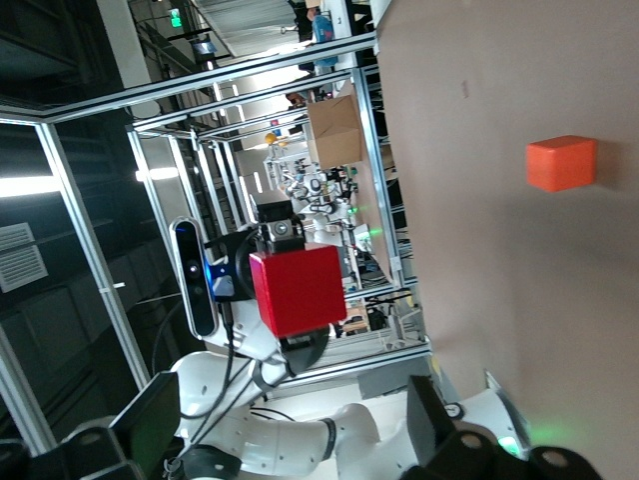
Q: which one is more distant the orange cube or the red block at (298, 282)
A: The orange cube.
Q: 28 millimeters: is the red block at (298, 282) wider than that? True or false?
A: True.
